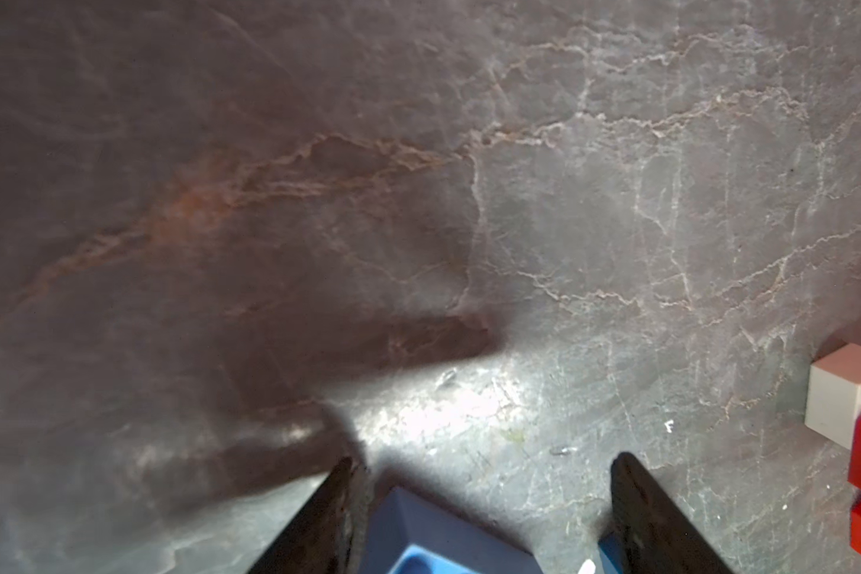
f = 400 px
The end effector reaches the long blue brick at (447, 561) with its fingertips after moving 1 centimeter left, 2 centimeters down and 1 centimeter back.
